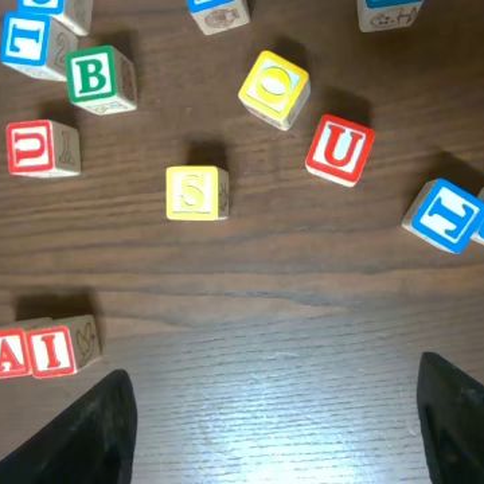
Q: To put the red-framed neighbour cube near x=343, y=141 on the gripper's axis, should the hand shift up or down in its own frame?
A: Up.
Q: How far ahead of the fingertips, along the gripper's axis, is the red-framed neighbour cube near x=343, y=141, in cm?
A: 16.3 centimeters.
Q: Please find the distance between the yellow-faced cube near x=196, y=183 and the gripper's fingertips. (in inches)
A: 6.7 inches.
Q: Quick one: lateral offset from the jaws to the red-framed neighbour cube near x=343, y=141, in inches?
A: Right: 1.6 inches.
